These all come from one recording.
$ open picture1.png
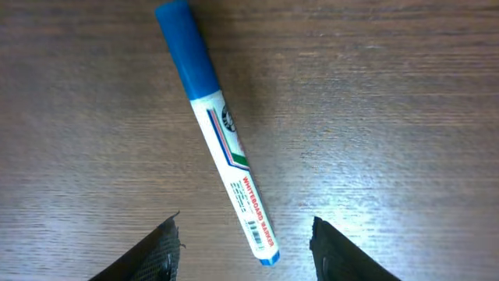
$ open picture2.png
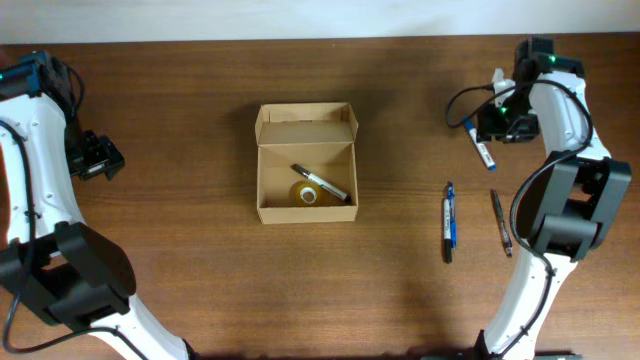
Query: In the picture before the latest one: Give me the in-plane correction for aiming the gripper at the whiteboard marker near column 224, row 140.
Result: Left: 11 mm; up: 21 mm.
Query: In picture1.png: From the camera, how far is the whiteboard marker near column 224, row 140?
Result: 119 mm.
